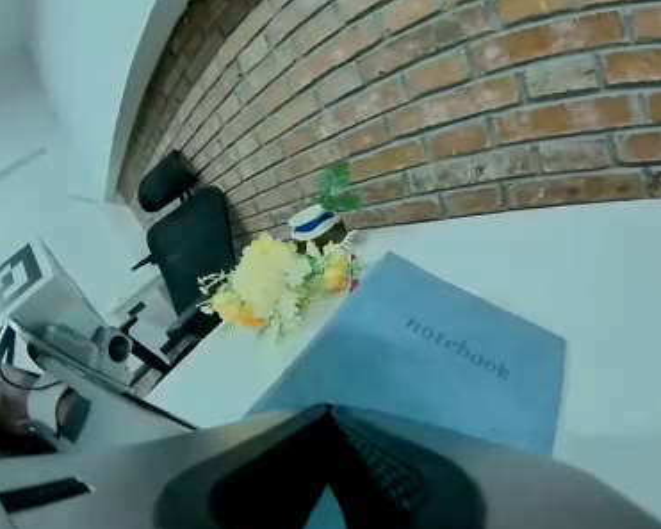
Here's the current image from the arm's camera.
- Could you estimate how far the surface at 407,116 is from the camera in inches? Roughly is fine. Format: JSON
- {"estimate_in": 18}
- I want to know how far the surface at 446,228 is from the camera. In inches, please. Roughly is fine. Format: JSON
- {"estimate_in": 15}
- How much distance separates the camera from the surface at 540,138 in inches? Roughly is fine. Format: JSON
- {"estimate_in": 13}
- Can you tell me which is farther away, the surface at 565,150 or the surface at 143,280? Format: JSON
- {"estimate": "surface at 143,280"}
- Work out how much farther the surface at 234,225 lies from the camera than the surface at 567,285 does. In inches, please. Roughly is fine. Format: JSON
- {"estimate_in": 34}
- Checking: how far is the surface at 565,150 from the surface at 446,228 in inches? Roughly is fine. Format: JSON
- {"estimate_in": 9}
